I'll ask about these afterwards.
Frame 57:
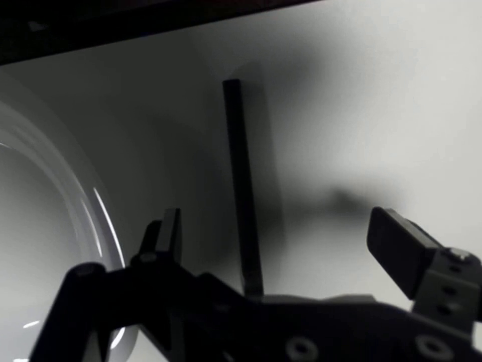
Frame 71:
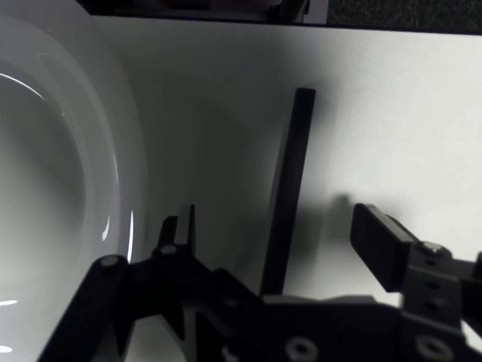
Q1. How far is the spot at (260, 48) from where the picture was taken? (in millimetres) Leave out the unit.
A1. 169

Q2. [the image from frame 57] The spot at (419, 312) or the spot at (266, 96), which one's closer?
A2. spot at (419, 312)

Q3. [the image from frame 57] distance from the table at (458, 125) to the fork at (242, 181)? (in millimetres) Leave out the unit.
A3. 115

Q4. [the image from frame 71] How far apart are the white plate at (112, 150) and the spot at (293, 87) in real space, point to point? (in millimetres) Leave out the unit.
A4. 96

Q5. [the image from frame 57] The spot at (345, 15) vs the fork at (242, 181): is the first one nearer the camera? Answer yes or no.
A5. Yes

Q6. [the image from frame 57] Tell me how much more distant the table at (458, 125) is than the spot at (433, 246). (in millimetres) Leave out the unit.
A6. 62

